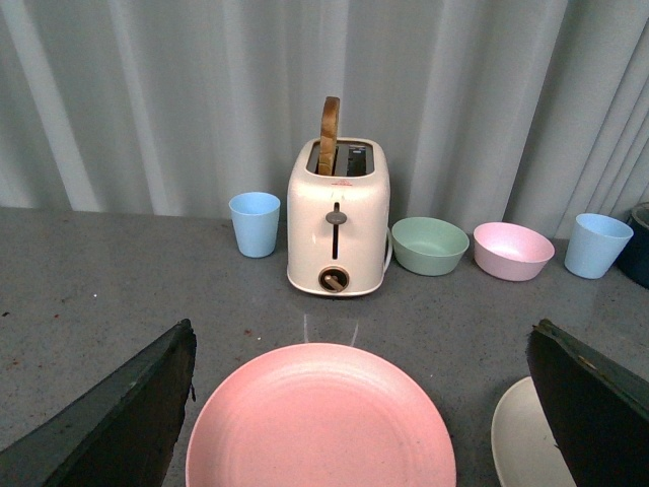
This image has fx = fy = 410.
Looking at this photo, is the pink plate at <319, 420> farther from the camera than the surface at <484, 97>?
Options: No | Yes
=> No
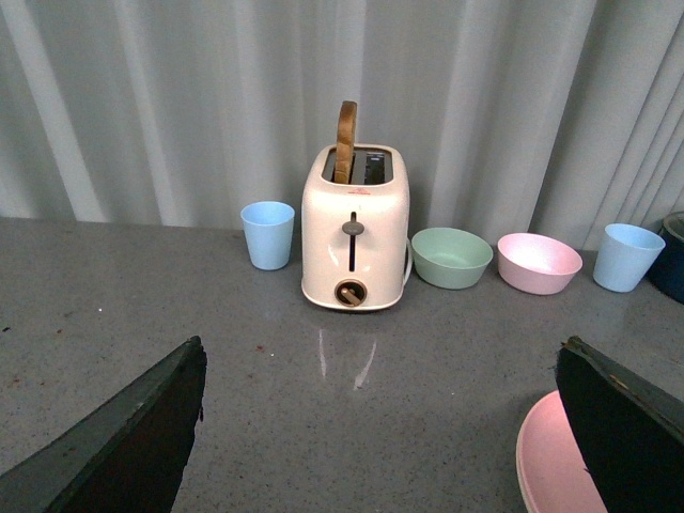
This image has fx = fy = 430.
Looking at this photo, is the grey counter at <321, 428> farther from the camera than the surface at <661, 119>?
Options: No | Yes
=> No
